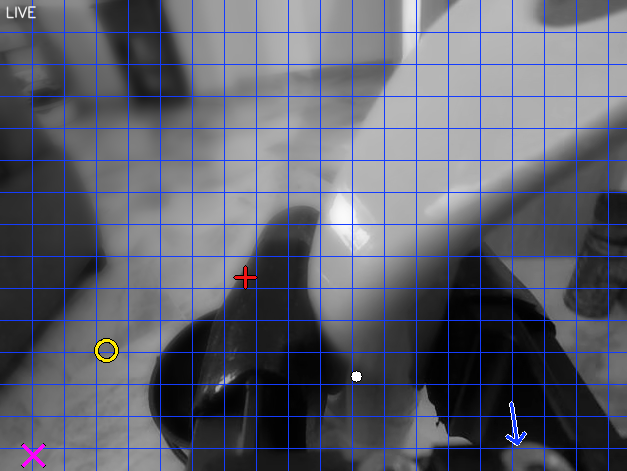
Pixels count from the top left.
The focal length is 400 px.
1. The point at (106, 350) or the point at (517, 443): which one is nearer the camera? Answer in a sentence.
Looking at the point at (106, 350) and the point at (517, 443), what sits nearer the lens is the point at (517, 443).
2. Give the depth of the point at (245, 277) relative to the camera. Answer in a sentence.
In camera coordinates, the point at (245, 277) has a depth of 2.7 inches.
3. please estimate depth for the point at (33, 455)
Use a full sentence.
The distance between the camera and the point at (33, 455) comes out to 36.1 inches.
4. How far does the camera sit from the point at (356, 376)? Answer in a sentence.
The estimated depth of the point at (356, 376) from the camera is 2.6 inches.
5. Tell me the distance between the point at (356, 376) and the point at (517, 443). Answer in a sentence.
The vector from the point at (356, 376) to the point at (517, 443) has a length of 1.4 inches.
